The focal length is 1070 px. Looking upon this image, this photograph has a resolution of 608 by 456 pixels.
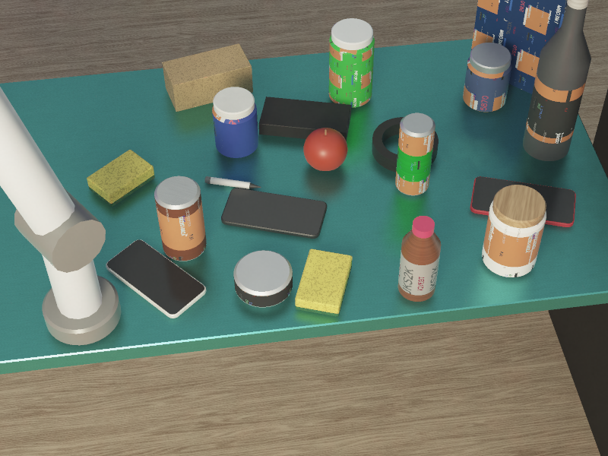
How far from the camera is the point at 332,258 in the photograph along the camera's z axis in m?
1.566

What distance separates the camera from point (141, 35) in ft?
11.075

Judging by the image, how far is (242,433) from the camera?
7.926ft

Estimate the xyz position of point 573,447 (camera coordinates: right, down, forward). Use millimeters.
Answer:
(602, 490, 2385)

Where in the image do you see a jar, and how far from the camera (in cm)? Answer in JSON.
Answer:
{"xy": [514, 230], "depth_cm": 149.0}

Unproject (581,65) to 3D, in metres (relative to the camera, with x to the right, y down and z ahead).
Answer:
(0.413, -0.242, 1.590)

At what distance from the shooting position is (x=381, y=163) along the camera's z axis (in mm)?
1724

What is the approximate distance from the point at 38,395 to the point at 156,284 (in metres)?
1.061

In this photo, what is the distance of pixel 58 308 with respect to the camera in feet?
4.905

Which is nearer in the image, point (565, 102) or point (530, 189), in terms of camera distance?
point (530, 189)

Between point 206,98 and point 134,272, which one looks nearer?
point 134,272

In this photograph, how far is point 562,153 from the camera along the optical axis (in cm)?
172.3

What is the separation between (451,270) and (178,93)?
558 mm

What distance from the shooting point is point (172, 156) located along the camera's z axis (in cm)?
174.5

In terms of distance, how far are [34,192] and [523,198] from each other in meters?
0.673

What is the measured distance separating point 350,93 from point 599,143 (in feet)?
2.143

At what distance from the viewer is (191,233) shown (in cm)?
155.1

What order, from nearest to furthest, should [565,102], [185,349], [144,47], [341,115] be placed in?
[185,349], [565,102], [341,115], [144,47]
